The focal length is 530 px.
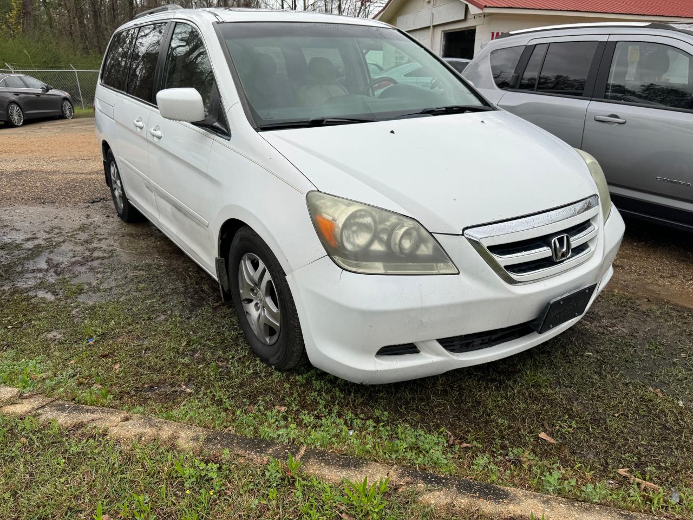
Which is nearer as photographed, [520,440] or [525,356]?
[520,440]

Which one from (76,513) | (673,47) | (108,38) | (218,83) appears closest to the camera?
(76,513)

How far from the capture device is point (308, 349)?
2.33 metres

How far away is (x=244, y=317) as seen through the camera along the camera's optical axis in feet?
9.56

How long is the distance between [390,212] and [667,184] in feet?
9.94

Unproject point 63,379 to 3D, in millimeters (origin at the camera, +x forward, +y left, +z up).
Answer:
(2629, 1396, -589)

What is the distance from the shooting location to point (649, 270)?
4180 millimetres

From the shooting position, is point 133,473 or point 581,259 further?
point 581,259

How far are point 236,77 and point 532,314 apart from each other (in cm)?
193

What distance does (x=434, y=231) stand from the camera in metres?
2.14

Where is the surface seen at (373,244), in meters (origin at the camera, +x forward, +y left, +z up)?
(2.12, -0.11, 0.06)

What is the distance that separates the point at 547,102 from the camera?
16.1ft

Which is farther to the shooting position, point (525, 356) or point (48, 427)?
point (525, 356)

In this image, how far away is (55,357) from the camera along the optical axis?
285 cm

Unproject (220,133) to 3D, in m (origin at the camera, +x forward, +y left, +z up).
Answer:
(2.79, 0.66, 0.66)

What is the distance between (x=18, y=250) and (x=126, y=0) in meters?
28.9

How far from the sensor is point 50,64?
21.6 metres

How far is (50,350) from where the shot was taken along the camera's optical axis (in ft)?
9.62

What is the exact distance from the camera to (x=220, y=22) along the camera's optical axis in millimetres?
3197

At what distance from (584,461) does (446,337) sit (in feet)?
2.51

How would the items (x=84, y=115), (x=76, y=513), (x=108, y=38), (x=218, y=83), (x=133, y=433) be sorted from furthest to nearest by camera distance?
(x=108, y=38)
(x=84, y=115)
(x=218, y=83)
(x=133, y=433)
(x=76, y=513)

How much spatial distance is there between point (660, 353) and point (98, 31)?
3182cm

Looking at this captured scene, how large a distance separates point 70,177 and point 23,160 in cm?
228
